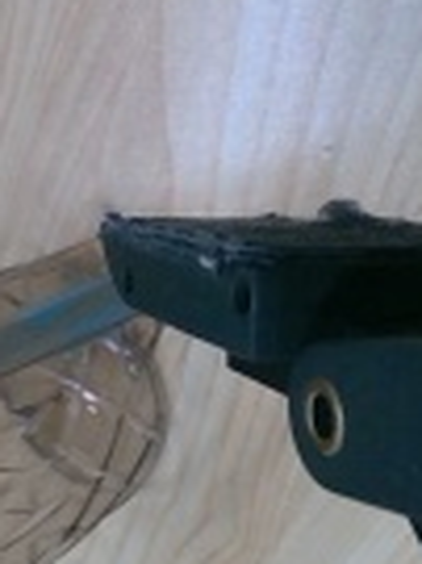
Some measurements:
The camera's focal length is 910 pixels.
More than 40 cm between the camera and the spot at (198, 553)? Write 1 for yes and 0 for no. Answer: 0
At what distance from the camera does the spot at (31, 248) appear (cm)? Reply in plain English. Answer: Its depth is about 25.6 cm.
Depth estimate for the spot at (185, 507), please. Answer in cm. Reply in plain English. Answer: It's about 25.2 cm away.
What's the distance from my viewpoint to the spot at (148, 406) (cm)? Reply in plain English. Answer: Looks like 23.8 cm.
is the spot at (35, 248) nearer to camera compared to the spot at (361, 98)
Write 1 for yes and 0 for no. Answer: 0
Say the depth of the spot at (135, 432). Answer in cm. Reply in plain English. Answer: Close to 23.5 cm.
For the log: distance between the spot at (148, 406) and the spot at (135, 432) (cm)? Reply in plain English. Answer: Roughly 0.7 cm in a straight line.
